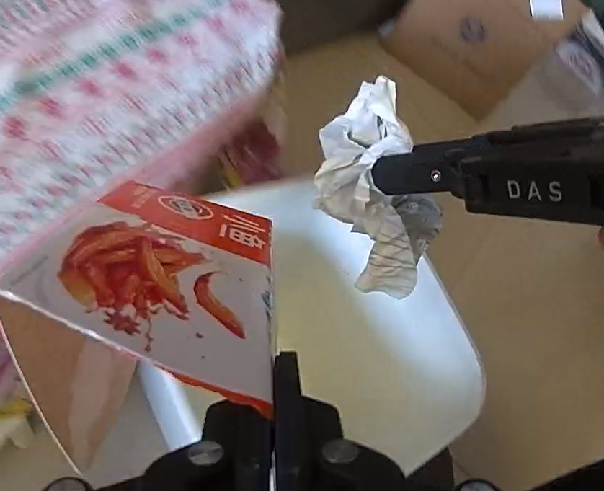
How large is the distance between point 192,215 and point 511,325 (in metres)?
0.74

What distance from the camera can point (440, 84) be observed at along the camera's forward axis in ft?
3.37

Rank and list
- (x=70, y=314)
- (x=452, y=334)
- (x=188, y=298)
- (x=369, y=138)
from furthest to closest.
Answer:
1. (x=452, y=334)
2. (x=369, y=138)
3. (x=188, y=298)
4. (x=70, y=314)

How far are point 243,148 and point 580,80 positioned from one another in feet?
7.41

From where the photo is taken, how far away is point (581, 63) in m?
1.84

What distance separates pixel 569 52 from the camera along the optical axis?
185.1 cm

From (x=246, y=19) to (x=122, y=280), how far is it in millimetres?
264

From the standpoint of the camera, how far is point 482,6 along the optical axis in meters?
0.84

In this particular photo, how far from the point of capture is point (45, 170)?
0.674ft

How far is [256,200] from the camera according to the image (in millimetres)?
320

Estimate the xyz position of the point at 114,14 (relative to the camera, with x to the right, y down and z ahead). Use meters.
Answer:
(-0.138, -0.176, 0.282)

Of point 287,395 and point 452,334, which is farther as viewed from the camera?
point 452,334

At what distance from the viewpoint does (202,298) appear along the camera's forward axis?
0.385ft

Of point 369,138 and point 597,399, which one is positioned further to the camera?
point 597,399

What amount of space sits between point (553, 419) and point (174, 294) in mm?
828

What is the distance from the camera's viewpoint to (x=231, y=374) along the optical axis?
97 mm

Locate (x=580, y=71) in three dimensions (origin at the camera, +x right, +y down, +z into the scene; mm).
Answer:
(1474, -908, 1865)

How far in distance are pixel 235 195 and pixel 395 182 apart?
150mm

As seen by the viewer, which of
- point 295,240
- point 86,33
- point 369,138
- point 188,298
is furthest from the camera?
point 295,240

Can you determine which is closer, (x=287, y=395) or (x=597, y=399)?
(x=287, y=395)

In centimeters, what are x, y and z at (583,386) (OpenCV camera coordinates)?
(60.1, 29.2, 76.7)

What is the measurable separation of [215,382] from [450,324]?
279 millimetres

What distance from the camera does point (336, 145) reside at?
0.21 meters
